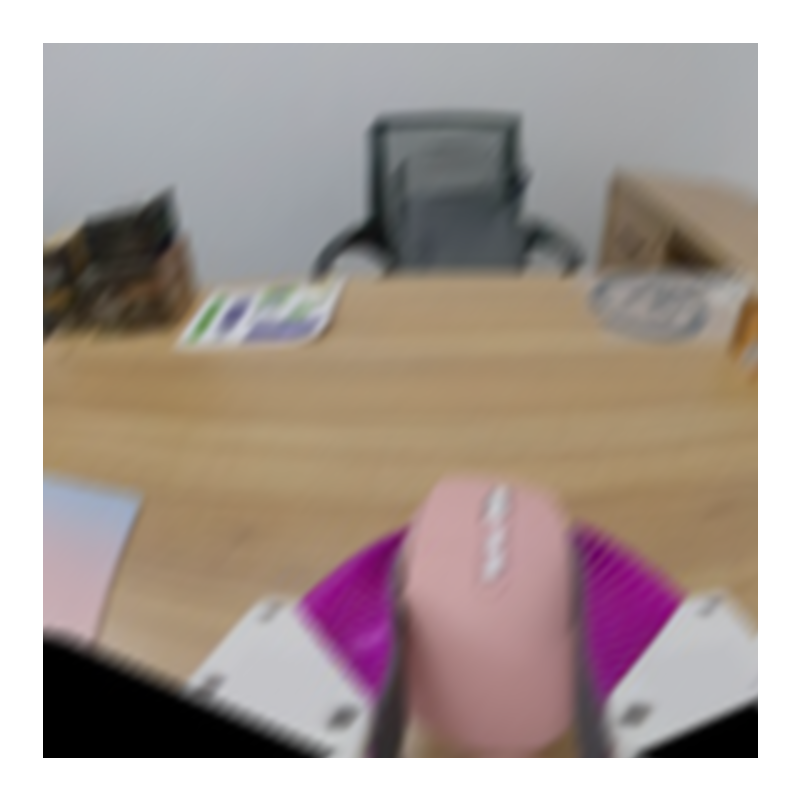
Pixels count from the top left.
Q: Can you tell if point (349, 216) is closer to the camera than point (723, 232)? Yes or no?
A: No
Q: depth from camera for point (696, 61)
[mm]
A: 1136 mm
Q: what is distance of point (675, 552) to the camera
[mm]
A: 273 mm
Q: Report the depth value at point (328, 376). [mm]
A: 471 mm
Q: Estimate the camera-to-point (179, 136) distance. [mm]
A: 1495 mm
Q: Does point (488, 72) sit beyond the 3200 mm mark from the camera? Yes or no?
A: No
